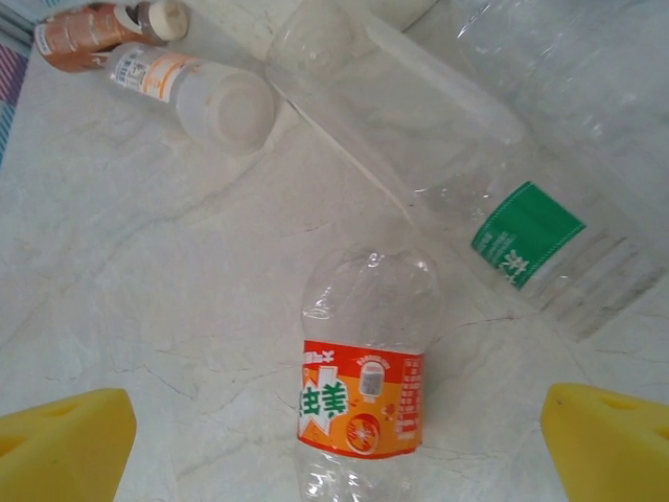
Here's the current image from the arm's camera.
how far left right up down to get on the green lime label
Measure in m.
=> 0.072m right and 0.014m up.
